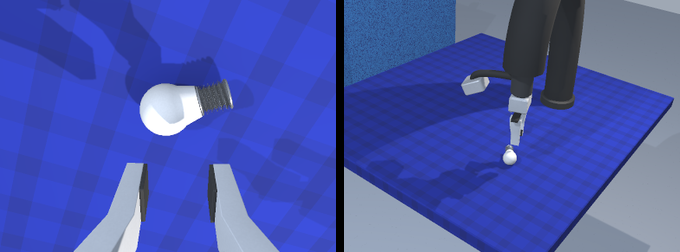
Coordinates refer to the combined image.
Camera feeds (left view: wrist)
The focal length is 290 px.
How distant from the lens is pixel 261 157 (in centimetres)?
19.2

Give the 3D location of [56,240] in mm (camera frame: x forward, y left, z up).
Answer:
(233, 85, -85)

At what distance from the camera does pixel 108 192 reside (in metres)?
0.208

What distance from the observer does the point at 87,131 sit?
0.183 metres

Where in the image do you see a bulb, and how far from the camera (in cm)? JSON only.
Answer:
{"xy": [181, 105], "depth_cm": 14.6}

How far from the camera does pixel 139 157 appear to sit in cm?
19.2

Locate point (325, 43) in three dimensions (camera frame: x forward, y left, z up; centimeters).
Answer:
(15.2, -8.6, 4.5)

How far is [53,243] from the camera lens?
235mm

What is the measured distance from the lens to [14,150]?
0.190 m

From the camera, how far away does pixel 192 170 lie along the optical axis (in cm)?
19.8

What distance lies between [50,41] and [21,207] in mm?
126

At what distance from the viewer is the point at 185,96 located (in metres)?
0.147

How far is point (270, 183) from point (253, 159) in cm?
2.5
